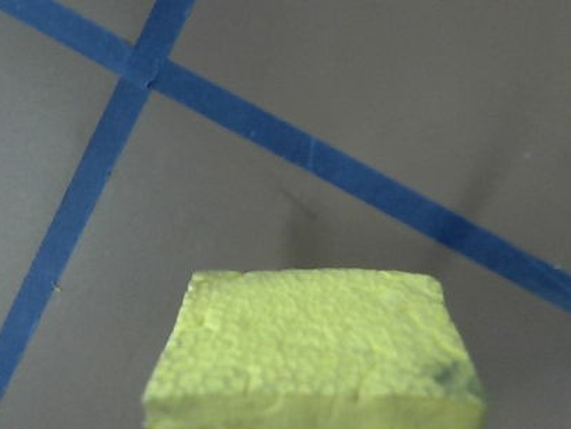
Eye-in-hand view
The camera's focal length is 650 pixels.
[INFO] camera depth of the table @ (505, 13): 17.6 cm
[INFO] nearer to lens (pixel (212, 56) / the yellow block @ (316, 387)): The yellow block @ (316, 387)
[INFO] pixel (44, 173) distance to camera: 19.6 cm
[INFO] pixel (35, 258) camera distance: 20.4 cm
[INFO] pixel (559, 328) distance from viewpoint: 19.8 cm
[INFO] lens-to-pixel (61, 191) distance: 19.7 cm
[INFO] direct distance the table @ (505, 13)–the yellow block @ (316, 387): 11.8 cm
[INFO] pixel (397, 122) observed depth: 18.6 cm
